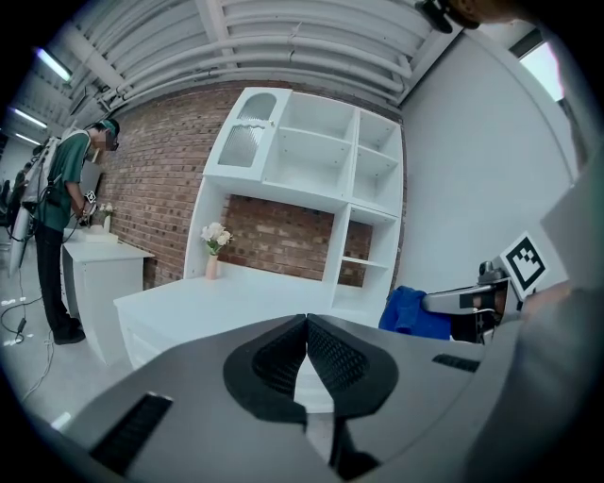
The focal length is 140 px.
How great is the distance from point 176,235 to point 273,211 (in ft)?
2.491

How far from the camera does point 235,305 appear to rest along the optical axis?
484 millimetres

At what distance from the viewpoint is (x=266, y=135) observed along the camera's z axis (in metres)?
0.579

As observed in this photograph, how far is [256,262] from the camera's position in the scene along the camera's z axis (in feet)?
2.916

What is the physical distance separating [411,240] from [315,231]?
27.97 inches

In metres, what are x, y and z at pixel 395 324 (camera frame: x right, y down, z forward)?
(0.135, 0.121, 0.176)

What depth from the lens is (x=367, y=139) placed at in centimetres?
85.3

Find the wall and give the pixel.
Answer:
(166, 179)

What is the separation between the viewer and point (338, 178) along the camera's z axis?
0.805m

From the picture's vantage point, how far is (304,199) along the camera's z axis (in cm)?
71.4

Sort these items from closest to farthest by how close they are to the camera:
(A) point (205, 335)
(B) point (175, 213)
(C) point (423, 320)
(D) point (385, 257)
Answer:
(C) point (423, 320) < (A) point (205, 335) < (D) point (385, 257) < (B) point (175, 213)

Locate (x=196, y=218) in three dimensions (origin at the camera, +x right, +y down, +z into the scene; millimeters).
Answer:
(-515, -118, 580)

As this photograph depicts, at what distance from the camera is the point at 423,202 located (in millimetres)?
826

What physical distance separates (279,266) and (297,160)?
69.2 cm

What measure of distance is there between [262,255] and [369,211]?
0.669 m

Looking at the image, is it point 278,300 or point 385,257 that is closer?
point 278,300

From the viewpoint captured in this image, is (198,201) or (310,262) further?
(310,262)

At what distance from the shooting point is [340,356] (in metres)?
0.067
